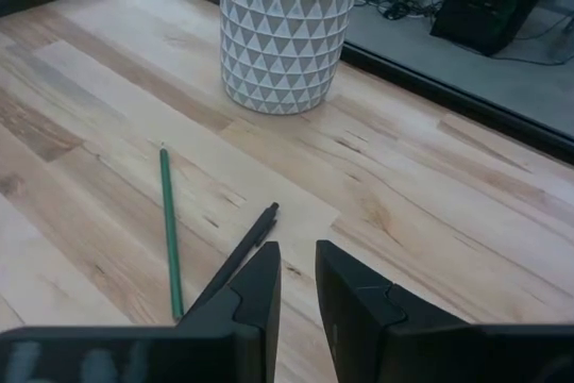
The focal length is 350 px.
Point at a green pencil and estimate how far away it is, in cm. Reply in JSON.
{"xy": [170, 222], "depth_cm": 28.1}
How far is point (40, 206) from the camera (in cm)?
28.3
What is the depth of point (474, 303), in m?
0.260
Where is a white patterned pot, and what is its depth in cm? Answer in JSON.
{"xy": [281, 33], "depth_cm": 31.0}
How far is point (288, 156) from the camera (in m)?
0.345
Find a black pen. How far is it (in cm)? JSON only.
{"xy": [265, 223], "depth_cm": 28.2}
